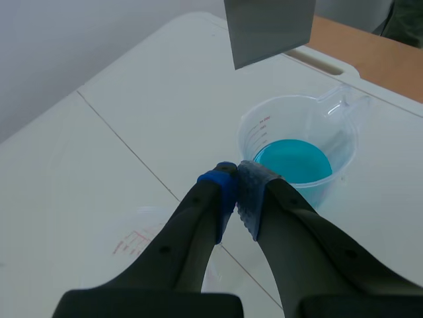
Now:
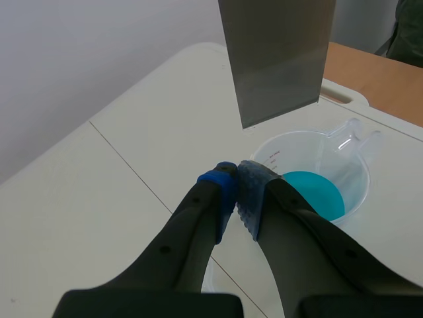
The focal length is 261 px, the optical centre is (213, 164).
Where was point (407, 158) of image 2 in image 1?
[395, 127]
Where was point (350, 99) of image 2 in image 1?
[341, 71]
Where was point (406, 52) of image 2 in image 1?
[400, 33]
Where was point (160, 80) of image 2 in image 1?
[150, 50]
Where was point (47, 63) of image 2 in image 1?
[30, 29]
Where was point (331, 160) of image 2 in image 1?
[321, 126]
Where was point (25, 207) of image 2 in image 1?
[12, 177]
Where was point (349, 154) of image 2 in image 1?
[339, 120]
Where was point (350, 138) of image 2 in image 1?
[340, 103]
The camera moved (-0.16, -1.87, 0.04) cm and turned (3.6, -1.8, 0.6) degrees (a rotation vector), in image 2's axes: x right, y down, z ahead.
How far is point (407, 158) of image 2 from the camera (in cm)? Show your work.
In image 1: (395, 127)
Lens distortion: small
With the camera's turn undone = (395, 127) rotated by (-3.6, 1.8, -0.6) degrees = (406, 141)
Parallax in y = 141 − 158 = -17 px
Pixels from centre = 141 − 164 = -23 px
Depth = (focal length × move down − pixels from centre × move ahead) ÷ parallax = (261 × (-1.87) − (-23) × 0.04) ÷ (-17) = (-488.07 − (-0.92)) ÷ (-17) = -487.15 ÷ (-17) = 28.7 cm
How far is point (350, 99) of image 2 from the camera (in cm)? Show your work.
In image 1: (341, 71)
Lens distortion: small
With the camera's turn undone = (341, 71) rotated by (-3.6, 1.8, -0.6) degrees = (348, 86)
Parallax in y = 86 − 99 = -13 px
Pixels from centre = 86 − 164 = -78 px
Depth = (focal length × move down − pixels from centre × move ahead) ÷ parallax = (261 × (-1.87) − (-78) × 0.04) ÷ (-13) = (-488.07 − (-3.12)) ÷ (-13) = -484.95 ÷ (-13) = 37.3 cm
